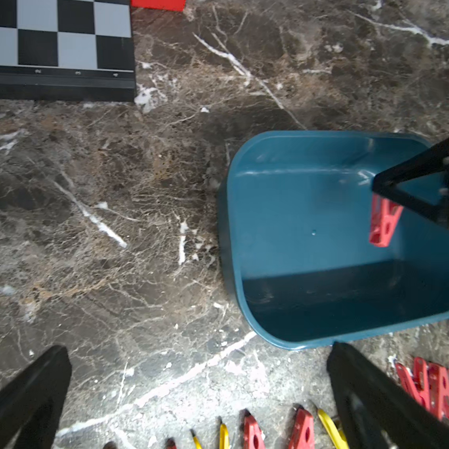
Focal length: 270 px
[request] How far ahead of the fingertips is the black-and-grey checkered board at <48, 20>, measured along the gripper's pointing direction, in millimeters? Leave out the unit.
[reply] 216
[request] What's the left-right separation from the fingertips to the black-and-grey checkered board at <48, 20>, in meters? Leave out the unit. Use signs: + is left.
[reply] 0.130
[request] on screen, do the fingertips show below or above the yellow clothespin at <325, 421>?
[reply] above
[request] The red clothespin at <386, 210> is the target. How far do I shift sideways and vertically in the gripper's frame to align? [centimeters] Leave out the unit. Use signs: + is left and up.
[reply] (-17.4, -2.6)
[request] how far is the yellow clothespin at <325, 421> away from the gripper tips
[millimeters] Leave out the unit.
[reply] 246
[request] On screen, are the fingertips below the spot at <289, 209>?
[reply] yes
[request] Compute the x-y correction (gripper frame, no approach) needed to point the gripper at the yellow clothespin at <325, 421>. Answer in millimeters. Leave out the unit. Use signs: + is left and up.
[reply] (-123, -199)
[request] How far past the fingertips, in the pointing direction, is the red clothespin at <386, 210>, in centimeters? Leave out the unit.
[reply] 15.2
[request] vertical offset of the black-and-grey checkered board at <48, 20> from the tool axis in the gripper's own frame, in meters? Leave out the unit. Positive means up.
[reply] 0.117
